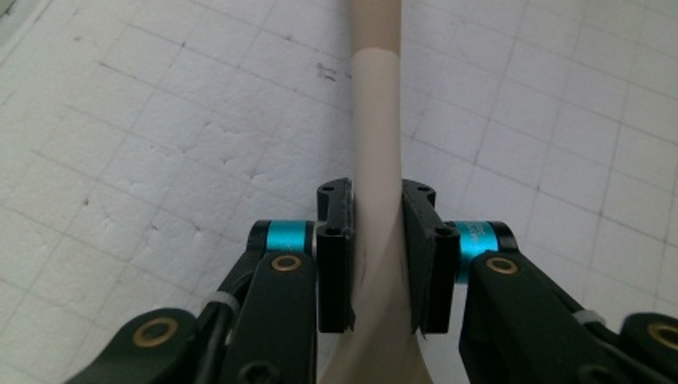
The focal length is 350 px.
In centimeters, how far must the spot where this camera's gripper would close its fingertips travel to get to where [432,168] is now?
3.1

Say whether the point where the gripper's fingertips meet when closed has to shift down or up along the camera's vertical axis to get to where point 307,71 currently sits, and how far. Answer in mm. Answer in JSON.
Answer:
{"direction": "up", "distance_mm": 53}

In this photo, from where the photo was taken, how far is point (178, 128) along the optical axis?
4.89 inches

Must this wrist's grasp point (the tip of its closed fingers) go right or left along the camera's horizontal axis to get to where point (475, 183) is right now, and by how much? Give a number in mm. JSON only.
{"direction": "right", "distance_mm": 39}

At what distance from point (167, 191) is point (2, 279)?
0.184 feet

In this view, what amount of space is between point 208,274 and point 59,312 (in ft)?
0.153

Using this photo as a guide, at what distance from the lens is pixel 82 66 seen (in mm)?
129

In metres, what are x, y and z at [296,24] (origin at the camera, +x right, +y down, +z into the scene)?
(-0.017, -0.066, 0.137)

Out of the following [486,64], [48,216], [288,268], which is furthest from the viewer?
[486,64]

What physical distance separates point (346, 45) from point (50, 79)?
0.110 m

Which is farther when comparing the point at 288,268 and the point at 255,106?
the point at 255,106

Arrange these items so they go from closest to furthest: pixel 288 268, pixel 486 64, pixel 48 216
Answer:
pixel 288 268 < pixel 48 216 < pixel 486 64

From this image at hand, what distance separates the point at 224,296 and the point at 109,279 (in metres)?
0.073

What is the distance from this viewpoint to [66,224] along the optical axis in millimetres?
114

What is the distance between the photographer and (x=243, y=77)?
130 mm

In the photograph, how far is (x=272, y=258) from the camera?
0.215 ft

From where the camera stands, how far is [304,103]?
12.9 cm

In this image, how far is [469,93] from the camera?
13.3 cm

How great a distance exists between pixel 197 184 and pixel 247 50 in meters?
0.055

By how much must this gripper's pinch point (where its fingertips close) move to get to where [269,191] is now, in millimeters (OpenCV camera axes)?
(-34, -8, 7)

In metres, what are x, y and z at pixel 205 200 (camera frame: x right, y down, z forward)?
(-0.046, 0.003, 0.118)

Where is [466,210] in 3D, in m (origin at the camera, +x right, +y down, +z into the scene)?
(0.044, 0.006, 0.121)

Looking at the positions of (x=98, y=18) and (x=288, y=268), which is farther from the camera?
(x=98, y=18)

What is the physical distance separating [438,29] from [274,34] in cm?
6.6

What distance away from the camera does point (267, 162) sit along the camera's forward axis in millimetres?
123

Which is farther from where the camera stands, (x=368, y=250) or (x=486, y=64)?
(x=486, y=64)

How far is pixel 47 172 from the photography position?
118 mm
